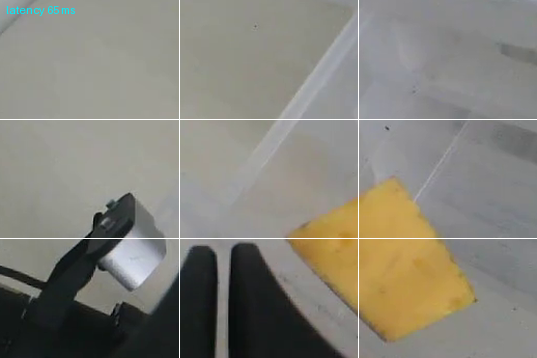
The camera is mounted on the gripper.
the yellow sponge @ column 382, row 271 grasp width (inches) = 1.3
